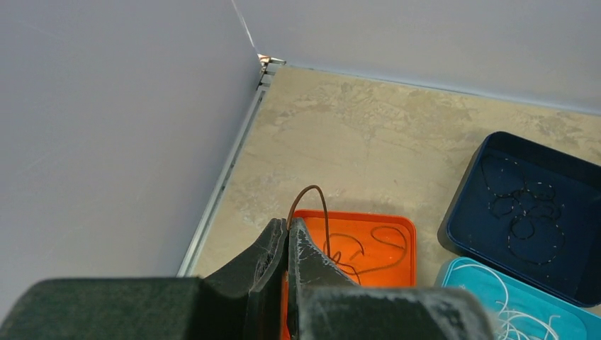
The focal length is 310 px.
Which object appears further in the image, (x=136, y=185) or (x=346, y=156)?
(x=346, y=156)

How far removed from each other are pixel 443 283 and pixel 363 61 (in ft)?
1.289

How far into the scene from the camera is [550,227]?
0.434 meters

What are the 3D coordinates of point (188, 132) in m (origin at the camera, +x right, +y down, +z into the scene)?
(-0.190, -0.066, 0.497)

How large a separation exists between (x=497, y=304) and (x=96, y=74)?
0.575 metres

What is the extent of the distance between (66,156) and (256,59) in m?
0.420

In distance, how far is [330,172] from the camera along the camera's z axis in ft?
1.729

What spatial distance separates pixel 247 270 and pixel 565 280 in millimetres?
507

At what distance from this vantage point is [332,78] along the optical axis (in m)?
0.594

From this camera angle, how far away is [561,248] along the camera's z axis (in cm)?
42.2

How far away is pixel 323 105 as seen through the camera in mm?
577

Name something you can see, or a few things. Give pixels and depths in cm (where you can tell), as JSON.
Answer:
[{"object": "thin dark brown cable", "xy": [325, 212]}, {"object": "navy bin", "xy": [461, 205]}, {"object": "orange bin", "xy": [401, 221], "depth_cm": 44.9}]

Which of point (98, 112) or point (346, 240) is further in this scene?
point (346, 240)

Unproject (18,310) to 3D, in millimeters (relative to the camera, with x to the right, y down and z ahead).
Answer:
(-29, 14, 31)

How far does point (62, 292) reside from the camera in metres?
0.032

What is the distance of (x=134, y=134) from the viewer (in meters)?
0.397

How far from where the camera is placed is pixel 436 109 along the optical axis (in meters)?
0.533

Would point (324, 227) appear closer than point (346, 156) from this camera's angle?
Yes
